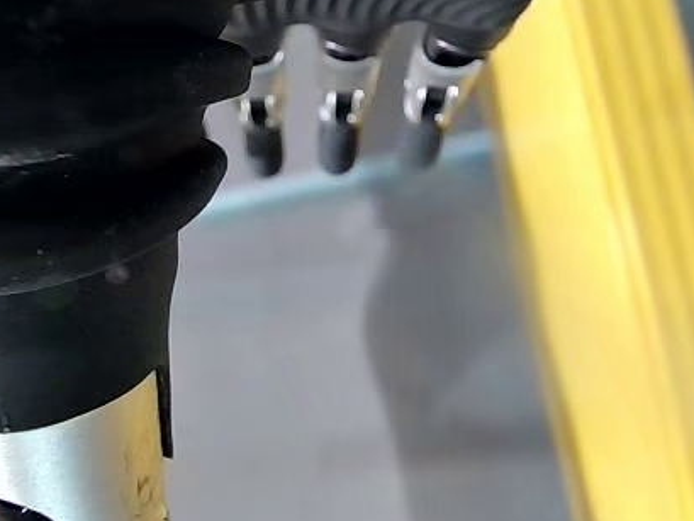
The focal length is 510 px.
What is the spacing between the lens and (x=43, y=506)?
2.47 inches

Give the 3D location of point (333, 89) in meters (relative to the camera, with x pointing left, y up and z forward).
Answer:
(0.004, 0.051, 0.151)

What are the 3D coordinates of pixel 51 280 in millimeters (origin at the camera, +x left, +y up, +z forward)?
(30, -2, 49)

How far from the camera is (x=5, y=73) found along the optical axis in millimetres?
40

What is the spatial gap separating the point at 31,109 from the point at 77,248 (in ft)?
0.048

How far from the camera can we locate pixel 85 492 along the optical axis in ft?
0.212

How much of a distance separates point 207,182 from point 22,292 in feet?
0.082

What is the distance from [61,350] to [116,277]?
0.034 ft

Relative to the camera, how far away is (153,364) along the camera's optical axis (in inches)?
2.58

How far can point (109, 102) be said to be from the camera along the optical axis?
0.148 ft

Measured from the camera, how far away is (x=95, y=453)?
0.063 metres

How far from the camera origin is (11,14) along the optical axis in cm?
3.9

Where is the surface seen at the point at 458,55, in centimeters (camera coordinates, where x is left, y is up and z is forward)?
(-2.8, 5.2, 13.1)

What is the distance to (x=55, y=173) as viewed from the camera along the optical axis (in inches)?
1.91

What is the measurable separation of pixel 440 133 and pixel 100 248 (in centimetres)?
14.2

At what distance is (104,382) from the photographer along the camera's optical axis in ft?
0.198
